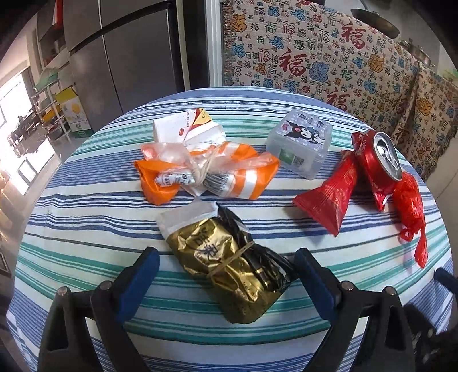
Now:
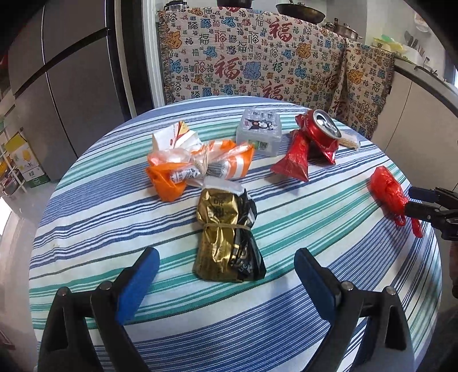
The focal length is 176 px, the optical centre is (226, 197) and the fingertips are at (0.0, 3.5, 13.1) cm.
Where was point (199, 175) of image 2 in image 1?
[194, 183]
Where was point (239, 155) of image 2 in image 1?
[252, 169]
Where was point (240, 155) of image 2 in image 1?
[255, 170]
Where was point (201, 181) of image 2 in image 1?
[197, 190]
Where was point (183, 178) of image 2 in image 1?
[172, 183]
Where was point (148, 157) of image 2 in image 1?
[141, 148]
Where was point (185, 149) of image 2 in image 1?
[185, 147]
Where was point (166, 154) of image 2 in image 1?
[160, 149]
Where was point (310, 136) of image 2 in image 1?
[363, 166]
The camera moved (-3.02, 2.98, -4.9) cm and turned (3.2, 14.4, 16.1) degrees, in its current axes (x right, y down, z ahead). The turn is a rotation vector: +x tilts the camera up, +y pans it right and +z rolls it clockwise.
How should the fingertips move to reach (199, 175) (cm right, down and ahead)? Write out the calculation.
In image 1: (194, 183)
Lens distortion: small
With the camera's turn undone = (194, 183) rotated by (-3.2, -14.4, -16.1) degrees = (144, 209)
Disparity in x = 144 - 199 = -55 px
Pixels from centre = 144 - 226 = -82 px
Depth = (focal length * move right - pixels from centre * move ahead) / disparity = (176 * (-3.02) - (-82) * (-4.9)) / (-55) = (-531.52 - 401.8) / (-55) = -933.32 / (-55) = 17.0 cm
Right of the camera = (x - centre x) * depth / focal length = (199 - 226) * 17.0 / 176 = -2.6 cm
Down from the camera = (y - centre y) * depth / focal length = (175 - 197) * 17.0 / 176 = -2.1 cm
Offset = (right, down, depth) - fingertips = (-2.6, -2.1, 17.0) - (0.0, 3.5, 13.1) = (-2.6, -5.6, 3.9) cm
Between the fingers? no
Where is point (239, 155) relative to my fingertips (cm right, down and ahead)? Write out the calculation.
In image 1: (252, 169)
Lens distortion: small
With the camera's turn undone = (252, 169) rotated by (-3.2, -14.4, -16.1) degrees = (201, 179)
Disparity in x = 201 - 239 = -38 px
Pixels from centre = 201 - 226 = -25 px
Depth = (focal length * move right - pixels from centre * move ahead) / disparity = (176 * (-3.02) - (-25) * (-4.9)) / (-38) = (-531.52 - 122.5) / (-38) = -654.02 / (-38) = 17.2 cm
Right of the camera: about 1.3 cm
Down from the camera: about -4.3 cm
Offset = (right, down, depth) - fingertips = (1.3, -4.3, 17.2) - (0.0, 3.5, 13.1) = (1.3, -7.8, 4.1) cm
Between the fingers? no
